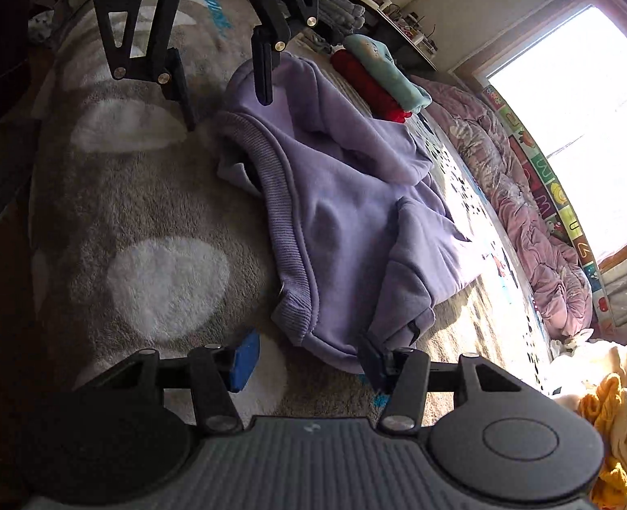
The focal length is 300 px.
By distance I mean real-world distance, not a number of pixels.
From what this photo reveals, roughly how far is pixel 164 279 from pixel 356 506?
0.135 m

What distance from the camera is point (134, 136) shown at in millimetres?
159

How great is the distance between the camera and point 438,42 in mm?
1593

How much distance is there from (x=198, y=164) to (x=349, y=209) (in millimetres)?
122

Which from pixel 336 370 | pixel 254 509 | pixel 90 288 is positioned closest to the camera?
pixel 254 509

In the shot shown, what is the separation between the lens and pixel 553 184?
128.1 cm

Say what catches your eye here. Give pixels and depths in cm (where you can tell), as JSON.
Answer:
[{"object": "rumpled pink quilt", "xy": [529, 217], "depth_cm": 121.7}, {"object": "yellow cloth", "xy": [610, 416]}, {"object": "red garment", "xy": [368, 91], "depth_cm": 53.4}, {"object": "purple sweatshirt", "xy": [346, 201], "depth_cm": 24.1}, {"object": "grey fleece blanket", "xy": [159, 201], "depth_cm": 15.5}]

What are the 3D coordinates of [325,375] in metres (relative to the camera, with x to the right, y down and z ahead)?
(0.007, 0.074, 0.175)

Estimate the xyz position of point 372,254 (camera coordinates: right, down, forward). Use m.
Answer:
(0.048, -0.001, 0.244)

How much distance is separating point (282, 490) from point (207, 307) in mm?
121

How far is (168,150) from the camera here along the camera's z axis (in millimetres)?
173

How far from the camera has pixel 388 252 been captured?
259 mm

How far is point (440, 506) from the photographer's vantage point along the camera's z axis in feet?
0.106

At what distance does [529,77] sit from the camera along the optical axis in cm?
131.7

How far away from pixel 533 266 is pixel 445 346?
125.1 centimetres

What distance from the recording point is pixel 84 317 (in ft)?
0.359

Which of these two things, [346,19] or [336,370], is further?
[346,19]

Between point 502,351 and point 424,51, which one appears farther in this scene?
point 424,51
